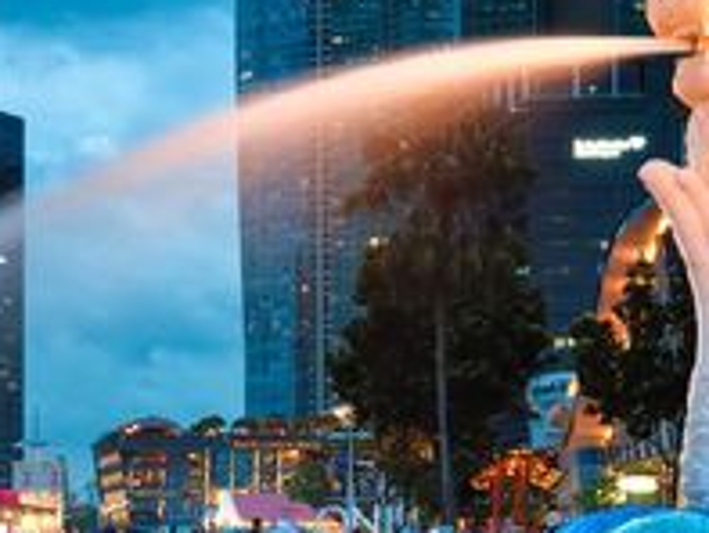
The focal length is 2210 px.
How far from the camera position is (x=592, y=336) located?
59976 mm

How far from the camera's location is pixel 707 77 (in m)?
18.4

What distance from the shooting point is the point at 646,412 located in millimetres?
57719

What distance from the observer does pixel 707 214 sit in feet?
60.6

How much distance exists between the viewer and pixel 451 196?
5545 cm

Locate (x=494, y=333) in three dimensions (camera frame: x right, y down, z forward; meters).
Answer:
(3.74, 1.77, 58.90)

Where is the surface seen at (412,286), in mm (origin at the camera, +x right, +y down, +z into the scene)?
(1438, 496, 55150)

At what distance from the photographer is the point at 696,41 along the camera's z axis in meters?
18.7

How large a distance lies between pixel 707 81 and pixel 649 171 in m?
0.89

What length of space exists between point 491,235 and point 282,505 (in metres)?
10.3

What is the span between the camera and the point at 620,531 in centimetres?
1690

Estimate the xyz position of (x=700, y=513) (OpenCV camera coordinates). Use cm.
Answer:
(272, 194, 1726)

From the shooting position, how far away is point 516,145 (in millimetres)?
57222

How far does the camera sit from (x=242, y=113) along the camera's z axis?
22080mm
